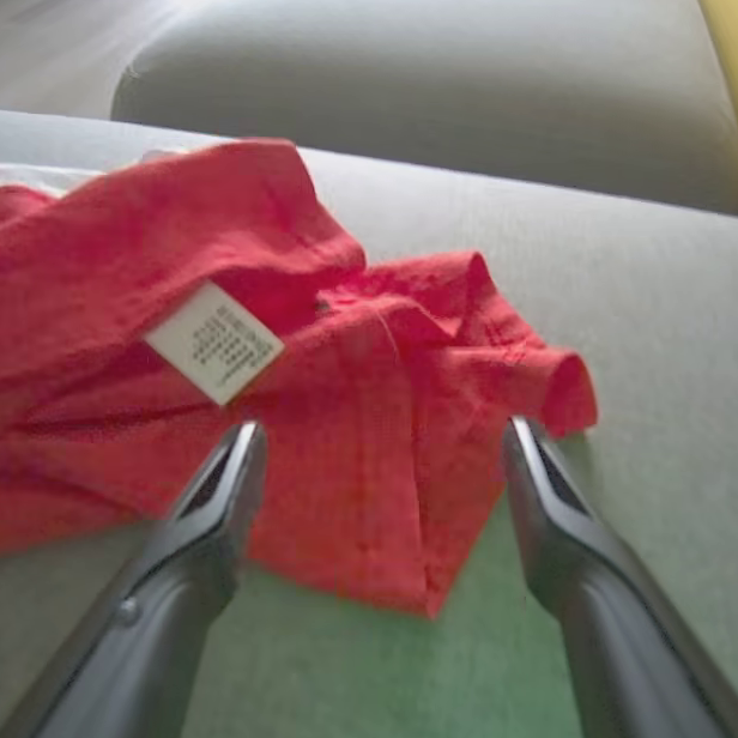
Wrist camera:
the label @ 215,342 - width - 0.028 m
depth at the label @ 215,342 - 0.159 m
